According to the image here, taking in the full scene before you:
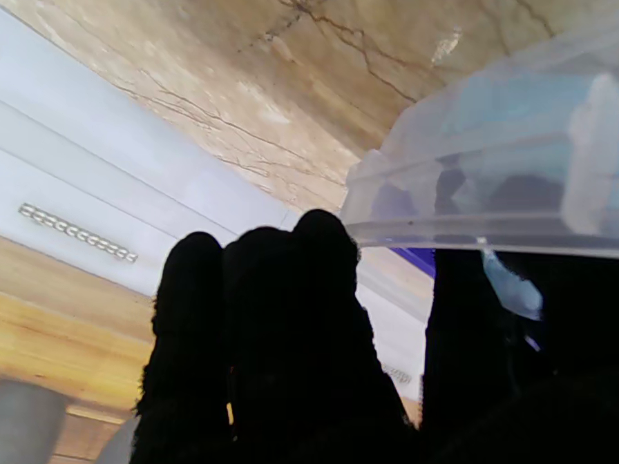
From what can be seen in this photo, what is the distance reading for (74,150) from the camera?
28.9 cm

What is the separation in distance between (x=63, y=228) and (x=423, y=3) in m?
0.287

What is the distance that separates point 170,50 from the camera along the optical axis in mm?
193

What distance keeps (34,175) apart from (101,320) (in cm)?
11.4

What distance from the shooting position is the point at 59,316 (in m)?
0.294

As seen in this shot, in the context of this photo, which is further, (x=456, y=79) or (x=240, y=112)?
(x=240, y=112)

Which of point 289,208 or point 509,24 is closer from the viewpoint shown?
point 509,24

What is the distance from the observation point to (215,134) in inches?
10.17

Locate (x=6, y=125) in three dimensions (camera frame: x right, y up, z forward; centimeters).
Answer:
(-19.9, 7.1, 27.1)

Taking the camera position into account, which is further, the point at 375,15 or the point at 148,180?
the point at 148,180

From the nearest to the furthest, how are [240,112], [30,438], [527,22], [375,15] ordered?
[527,22]
[375,15]
[240,112]
[30,438]

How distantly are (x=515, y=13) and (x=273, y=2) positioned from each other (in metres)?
0.084

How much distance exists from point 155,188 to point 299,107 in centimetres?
17.3

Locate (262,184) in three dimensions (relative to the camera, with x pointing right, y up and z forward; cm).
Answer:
(-3.6, 3.8, 30.5)

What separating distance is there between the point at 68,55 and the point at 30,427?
0.248 meters

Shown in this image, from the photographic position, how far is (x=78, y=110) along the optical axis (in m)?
0.284

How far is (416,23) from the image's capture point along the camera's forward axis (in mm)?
117

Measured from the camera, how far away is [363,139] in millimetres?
184

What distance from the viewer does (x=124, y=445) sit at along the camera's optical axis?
0.306 metres

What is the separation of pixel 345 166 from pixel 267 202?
14.4cm

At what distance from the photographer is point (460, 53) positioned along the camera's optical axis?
11.8 cm

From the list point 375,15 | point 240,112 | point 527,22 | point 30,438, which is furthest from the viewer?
point 30,438

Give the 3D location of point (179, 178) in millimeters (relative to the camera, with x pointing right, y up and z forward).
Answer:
(-102, 43, 316)
